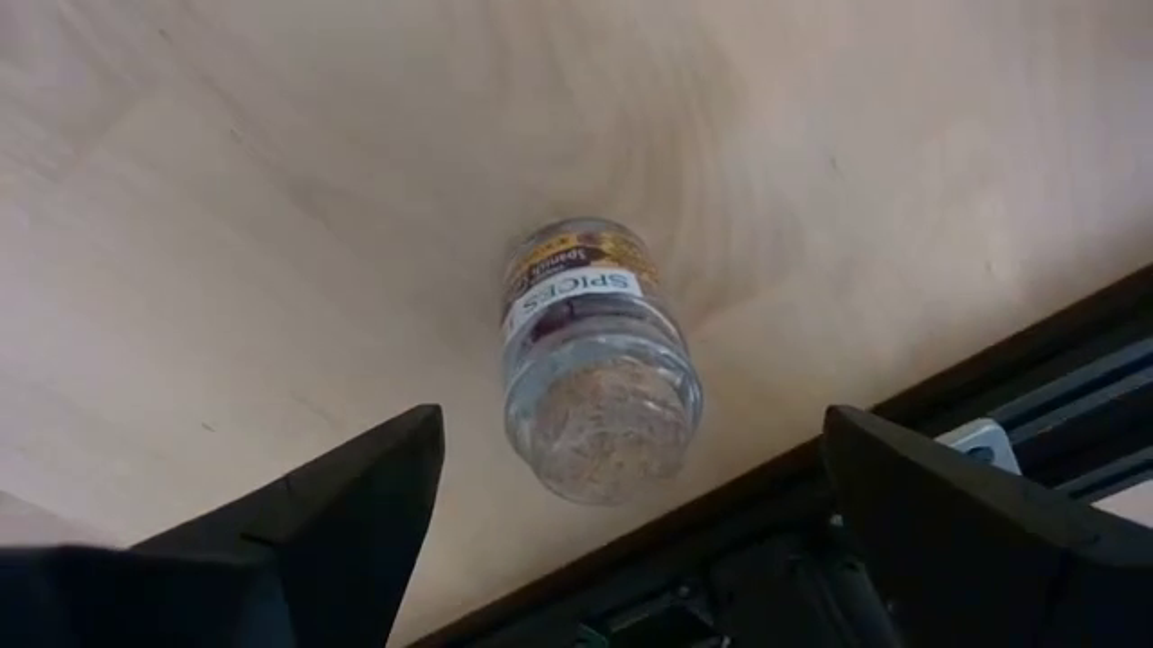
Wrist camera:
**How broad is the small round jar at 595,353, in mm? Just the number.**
36

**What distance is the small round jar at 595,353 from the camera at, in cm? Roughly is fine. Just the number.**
10

